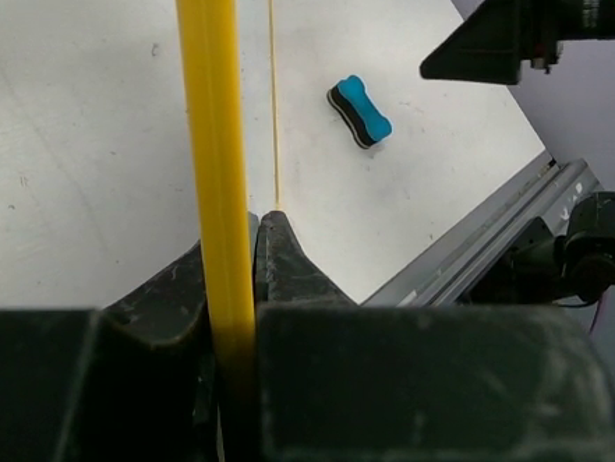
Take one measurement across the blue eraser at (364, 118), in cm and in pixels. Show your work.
Physical size ~ 7.1 cm
Opposite edges: (340, 83), (380, 142)
Size in pixels = sqrt((380 - 340)**2 + (142 - 83)**2) = 71 px
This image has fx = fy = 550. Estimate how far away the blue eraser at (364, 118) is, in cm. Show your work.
Distance from the camera = focal length * physical size / size in pixels = 550 * 7.1 / 71 = 55.0 cm
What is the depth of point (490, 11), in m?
0.394
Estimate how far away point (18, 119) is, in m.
0.376
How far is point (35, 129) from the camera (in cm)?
38.0
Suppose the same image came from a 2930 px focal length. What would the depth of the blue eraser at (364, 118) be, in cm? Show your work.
Distance from the camera = focal length * physical size / size in pixels = 2930 * 7.1 / 71 = 293.0 cm
